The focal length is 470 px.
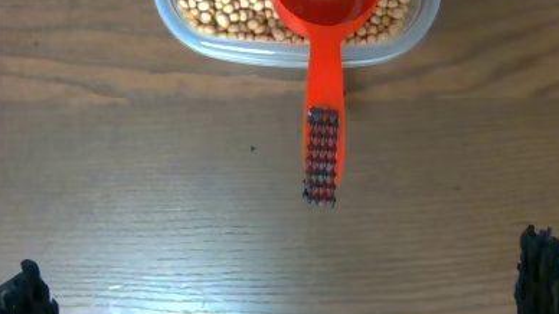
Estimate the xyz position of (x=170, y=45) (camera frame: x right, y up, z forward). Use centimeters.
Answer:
(-7.6, 7.8, 32.1)

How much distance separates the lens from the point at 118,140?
324 millimetres

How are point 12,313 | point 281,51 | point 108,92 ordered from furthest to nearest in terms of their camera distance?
point 108,92 → point 281,51 → point 12,313

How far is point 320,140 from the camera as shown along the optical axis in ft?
0.799

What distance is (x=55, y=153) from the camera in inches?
12.75

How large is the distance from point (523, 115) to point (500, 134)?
2.1cm

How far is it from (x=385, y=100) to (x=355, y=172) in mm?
55

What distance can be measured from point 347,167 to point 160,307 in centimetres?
16.3

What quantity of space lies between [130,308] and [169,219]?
2.68 inches

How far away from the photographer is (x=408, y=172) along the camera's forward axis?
33.0cm

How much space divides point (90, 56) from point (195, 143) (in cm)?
9.6

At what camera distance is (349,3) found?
26.5 centimetres

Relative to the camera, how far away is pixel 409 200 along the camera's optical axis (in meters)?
0.331

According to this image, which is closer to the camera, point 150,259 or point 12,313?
point 12,313

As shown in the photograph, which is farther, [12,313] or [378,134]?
[378,134]

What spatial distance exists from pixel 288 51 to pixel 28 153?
0.667ft

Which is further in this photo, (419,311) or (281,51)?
(419,311)

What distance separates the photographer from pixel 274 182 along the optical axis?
0.328 metres

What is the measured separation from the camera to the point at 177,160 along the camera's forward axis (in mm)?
326

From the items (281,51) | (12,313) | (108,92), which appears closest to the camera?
(12,313)

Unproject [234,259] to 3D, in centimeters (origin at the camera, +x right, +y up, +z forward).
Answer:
(-3.2, -7.1, 33.0)

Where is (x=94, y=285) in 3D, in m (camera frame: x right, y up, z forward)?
(-0.129, -0.090, 0.329)

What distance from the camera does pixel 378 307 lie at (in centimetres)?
33.4
